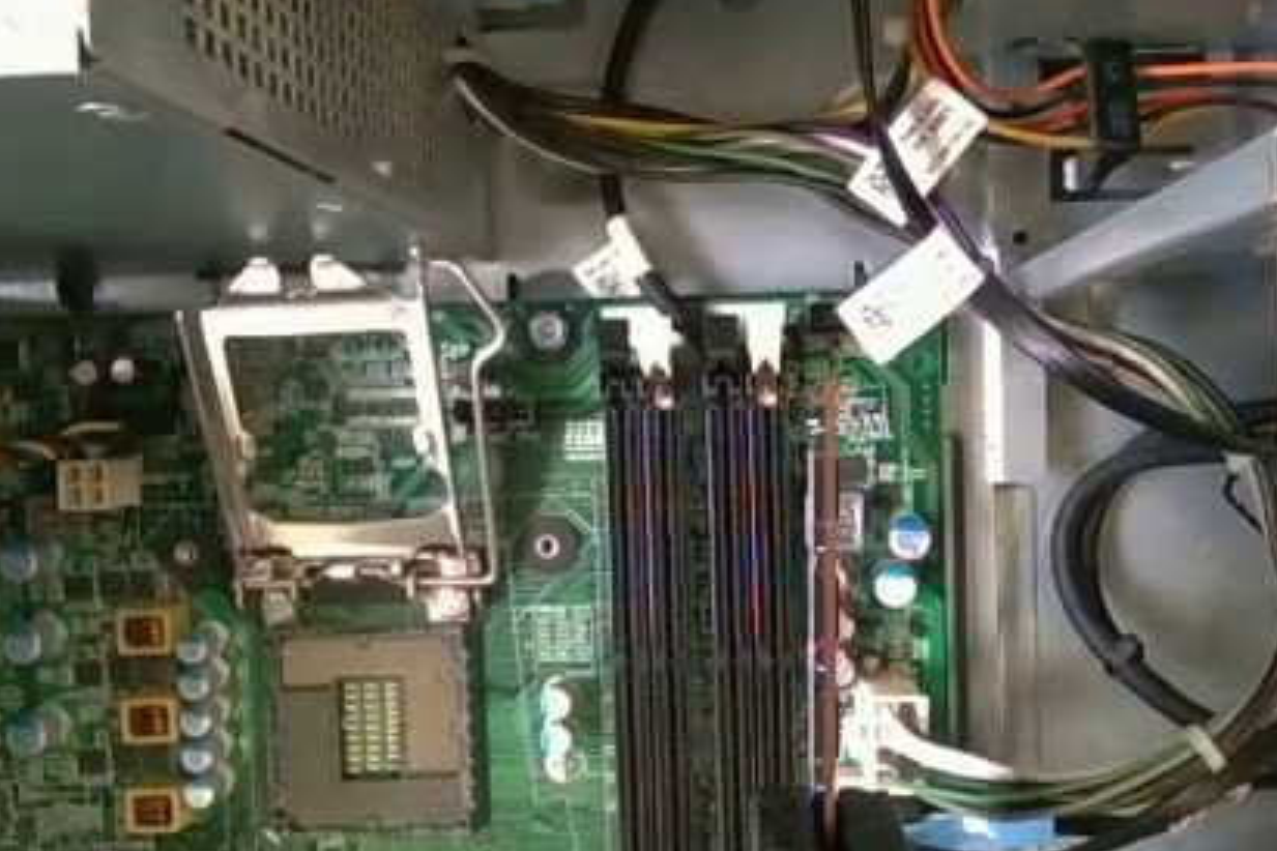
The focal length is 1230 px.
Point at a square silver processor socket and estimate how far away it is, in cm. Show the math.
Pixel: (368, 731)
Opposite edges: (278, 729), (470, 729)
Size in the image = 470 - 278 = 192 px
Actual size ≈ 4.0 cm
Depth = focal length · actual size / size in the image = 1230 · 4.0 / 192 = 25.6 cm
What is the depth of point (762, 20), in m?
0.255
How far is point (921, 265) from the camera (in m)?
0.214
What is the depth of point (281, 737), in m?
0.251
